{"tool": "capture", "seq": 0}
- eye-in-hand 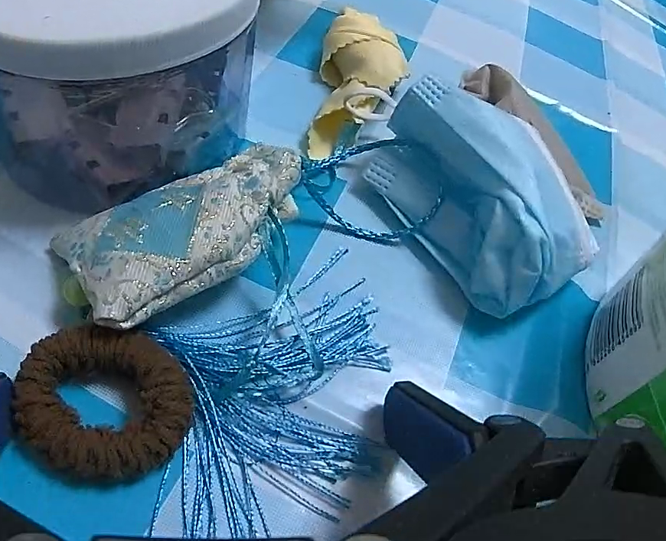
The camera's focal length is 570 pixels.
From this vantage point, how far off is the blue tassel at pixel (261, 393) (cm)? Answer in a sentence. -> From where the picture was taken, the blue tassel at pixel (261, 393) is about 15.4 cm away.
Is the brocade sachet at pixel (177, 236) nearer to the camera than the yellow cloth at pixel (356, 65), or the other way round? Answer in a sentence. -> Out of the yellow cloth at pixel (356, 65) and the brocade sachet at pixel (177, 236), closest to the camera is the brocade sachet.
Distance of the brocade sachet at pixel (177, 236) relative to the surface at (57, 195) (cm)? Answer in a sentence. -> The distance of the surface at (57, 195) from the brocade sachet at pixel (177, 236) is about 5.6 cm.
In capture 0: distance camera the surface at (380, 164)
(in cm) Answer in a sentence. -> The surface at (380, 164) has a depth from the camera of 19.9 cm.
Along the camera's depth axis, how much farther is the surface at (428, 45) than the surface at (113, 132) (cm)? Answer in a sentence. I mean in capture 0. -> Behind the surface at (113, 132), at a greater camera distance, sits the surface at (428, 45), by 12.1 cm.
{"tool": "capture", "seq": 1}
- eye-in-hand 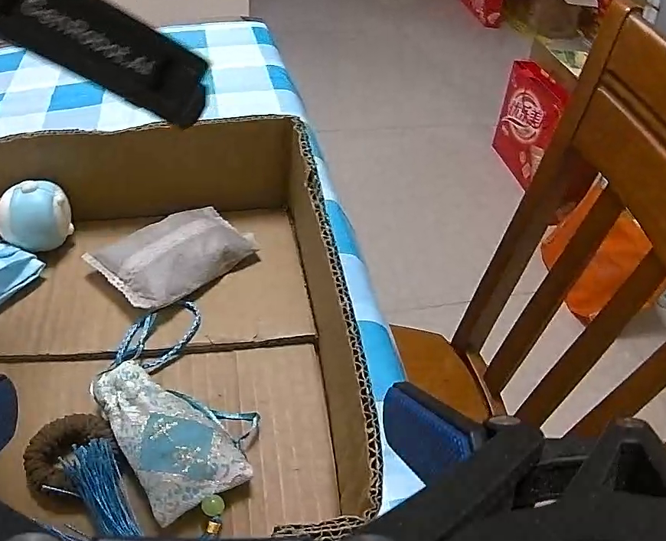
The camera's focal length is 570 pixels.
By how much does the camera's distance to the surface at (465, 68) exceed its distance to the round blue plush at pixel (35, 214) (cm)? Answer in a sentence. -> Behind the round blue plush at pixel (35, 214), at a greater camera distance, sits the surface at (465, 68), by 199.9 cm.
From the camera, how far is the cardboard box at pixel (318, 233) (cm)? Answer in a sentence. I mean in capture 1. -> The distance from the camera to the cardboard box at pixel (318, 233) comes out to 28.2 cm.
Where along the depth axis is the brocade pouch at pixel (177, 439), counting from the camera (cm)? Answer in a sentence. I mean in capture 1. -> The camera sees the brocade pouch at pixel (177, 439) at a depth of 22.9 cm.
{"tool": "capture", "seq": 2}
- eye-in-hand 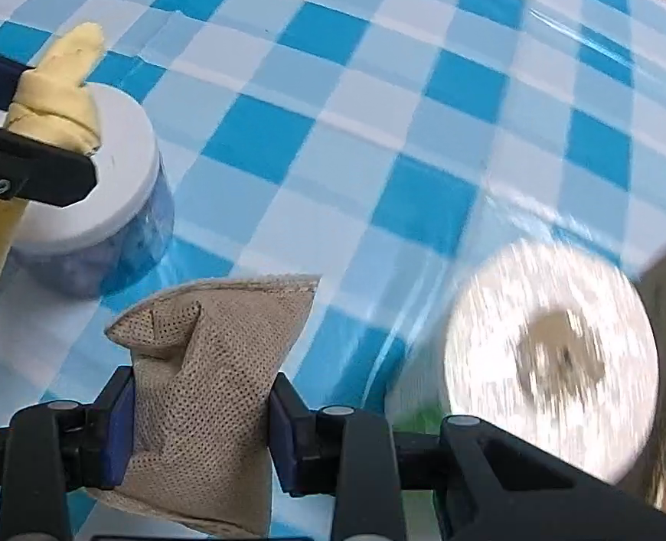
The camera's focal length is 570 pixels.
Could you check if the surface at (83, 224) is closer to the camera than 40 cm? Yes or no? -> Yes
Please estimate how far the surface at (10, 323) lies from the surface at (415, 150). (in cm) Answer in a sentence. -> Taking depth into account, the surface at (10, 323) and the surface at (415, 150) are 26.3 cm apart.
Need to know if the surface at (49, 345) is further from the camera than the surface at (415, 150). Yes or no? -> No
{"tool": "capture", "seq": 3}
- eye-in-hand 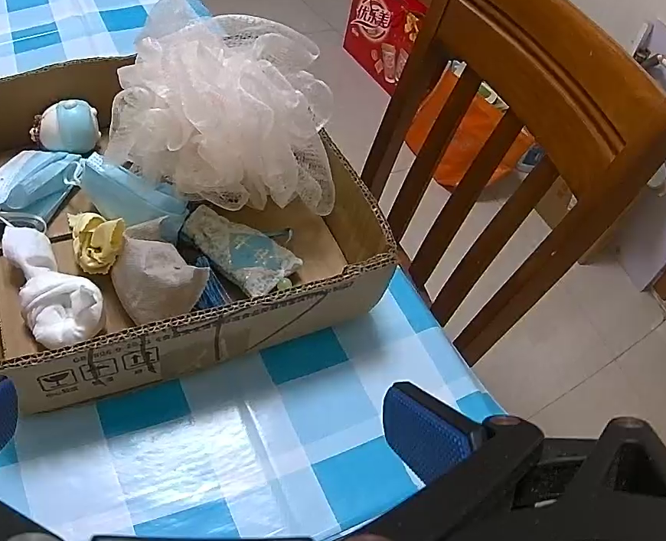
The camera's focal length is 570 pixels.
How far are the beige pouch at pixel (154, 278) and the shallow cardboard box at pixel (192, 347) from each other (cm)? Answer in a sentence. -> Measured point to point, the beige pouch at pixel (154, 278) and the shallow cardboard box at pixel (192, 347) are 4.4 cm apart.
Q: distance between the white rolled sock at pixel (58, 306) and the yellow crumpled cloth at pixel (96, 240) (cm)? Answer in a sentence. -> The real-world distance between the white rolled sock at pixel (58, 306) and the yellow crumpled cloth at pixel (96, 240) is approximately 5.0 cm.
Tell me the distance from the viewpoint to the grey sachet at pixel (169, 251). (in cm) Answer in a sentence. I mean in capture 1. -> The depth of the grey sachet at pixel (169, 251) is 30.4 cm.
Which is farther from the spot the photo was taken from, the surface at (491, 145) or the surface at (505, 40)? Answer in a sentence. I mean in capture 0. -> Ranking the surface at (491, 145) and the surface at (505, 40) by depth, the farther comes out as the surface at (505, 40).
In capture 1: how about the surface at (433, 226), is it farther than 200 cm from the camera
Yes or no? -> No
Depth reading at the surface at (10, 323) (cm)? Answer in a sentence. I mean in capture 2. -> From where the picture was taken, the surface at (10, 323) is about 27.6 cm away.
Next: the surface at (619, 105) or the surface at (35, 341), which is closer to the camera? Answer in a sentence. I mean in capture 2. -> Of the surface at (619, 105) and the surface at (35, 341), the shallower in depth is the surface at (35, 341).
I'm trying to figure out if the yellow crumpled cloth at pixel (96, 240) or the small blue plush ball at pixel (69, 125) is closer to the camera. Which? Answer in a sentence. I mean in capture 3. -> Between the yellow crumpled cloth at pixel (96, 240) and the small blue plush ball at pixel (69, 125), the lens is nearest to the yellow crumpled cloth.
